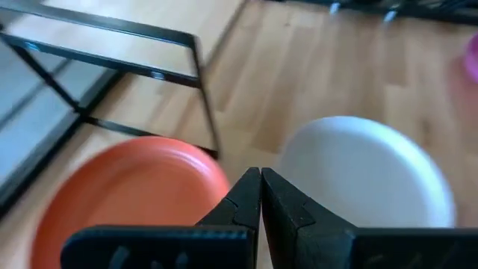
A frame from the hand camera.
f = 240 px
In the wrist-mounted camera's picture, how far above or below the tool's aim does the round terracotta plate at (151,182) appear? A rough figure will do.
Around 95 millimeters down, I think.
